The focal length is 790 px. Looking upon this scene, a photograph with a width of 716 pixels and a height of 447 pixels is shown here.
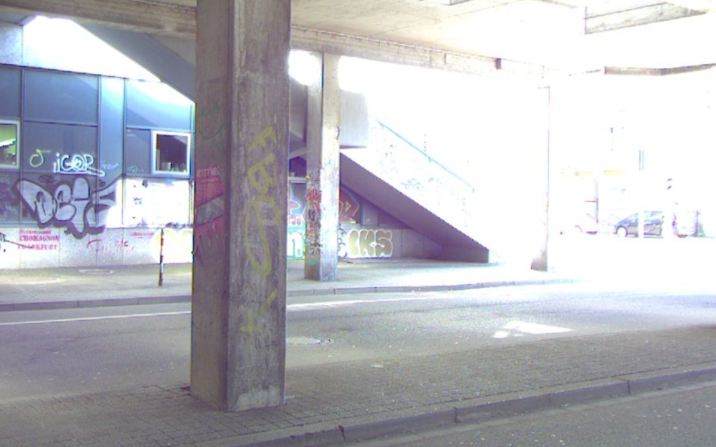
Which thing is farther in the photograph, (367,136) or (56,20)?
(367,136)

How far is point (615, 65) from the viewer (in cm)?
2046

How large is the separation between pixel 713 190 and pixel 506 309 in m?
2.99

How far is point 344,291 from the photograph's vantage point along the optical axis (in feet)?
45.9

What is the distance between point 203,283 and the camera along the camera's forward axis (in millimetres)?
5295

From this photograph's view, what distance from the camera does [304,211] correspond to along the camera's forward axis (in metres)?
16.2

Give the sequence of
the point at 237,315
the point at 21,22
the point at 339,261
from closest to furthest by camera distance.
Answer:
the point at 237,315 → the point at 21,22 → the point at 339,261

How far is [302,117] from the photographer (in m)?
16.3

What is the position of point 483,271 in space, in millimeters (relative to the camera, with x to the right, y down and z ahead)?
(2683, 1012, 18277)

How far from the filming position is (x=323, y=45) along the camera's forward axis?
15980 millimetres

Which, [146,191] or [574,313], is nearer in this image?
[574,313]

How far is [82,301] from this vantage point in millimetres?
11510

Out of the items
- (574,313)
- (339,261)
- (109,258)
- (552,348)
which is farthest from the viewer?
(339,261)

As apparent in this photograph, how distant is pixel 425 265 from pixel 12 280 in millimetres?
9402

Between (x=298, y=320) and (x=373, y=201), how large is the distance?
39.6ft

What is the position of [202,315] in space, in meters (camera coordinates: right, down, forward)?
(-1.06, 0.60, 5.28)

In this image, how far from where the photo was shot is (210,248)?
17.2 ft

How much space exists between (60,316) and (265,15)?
6.06 metres

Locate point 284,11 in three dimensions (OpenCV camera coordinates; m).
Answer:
(-0.50, -1.38, 5.34)

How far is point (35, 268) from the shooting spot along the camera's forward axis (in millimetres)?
14974

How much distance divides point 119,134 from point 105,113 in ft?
1.79

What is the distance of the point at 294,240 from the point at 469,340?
482 inches

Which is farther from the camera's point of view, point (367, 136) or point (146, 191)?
point (367, 136)
